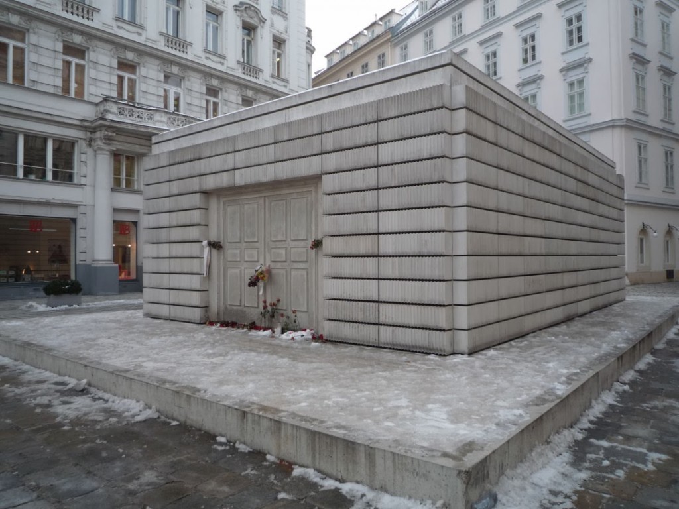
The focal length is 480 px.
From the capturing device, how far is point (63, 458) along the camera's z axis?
4.38 meters

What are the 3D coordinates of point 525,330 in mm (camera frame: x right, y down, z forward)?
(3605, 1471, 9352)

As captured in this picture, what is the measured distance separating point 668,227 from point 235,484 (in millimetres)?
32421

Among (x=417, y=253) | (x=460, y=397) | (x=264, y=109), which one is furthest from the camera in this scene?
(x=264, y=109)

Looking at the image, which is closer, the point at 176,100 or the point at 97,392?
the point at 97,392

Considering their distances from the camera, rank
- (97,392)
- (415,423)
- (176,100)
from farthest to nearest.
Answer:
(176,100) > (97,392) > (415,423)

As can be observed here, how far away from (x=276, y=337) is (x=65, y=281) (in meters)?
11.9

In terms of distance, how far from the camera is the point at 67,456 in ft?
14.5

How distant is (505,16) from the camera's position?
3095cm

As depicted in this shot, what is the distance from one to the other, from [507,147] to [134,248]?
2038 centimetres

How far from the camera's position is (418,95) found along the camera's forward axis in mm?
7781

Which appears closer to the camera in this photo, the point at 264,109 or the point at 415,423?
the point at 415,423

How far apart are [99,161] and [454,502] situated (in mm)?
23071

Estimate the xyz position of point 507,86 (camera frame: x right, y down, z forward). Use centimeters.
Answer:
(1079, -1079, 3097)

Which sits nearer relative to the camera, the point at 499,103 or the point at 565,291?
the point at 499,103

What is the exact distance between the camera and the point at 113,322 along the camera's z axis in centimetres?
1169

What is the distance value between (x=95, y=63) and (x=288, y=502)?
23622mm

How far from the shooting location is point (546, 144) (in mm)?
10734

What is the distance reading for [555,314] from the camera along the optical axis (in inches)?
425

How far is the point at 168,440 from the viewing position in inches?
190

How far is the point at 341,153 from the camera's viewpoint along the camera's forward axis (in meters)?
8.73

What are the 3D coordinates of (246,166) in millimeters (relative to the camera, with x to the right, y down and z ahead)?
(-1999, -1885, 10352)

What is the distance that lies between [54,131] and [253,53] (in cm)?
1281
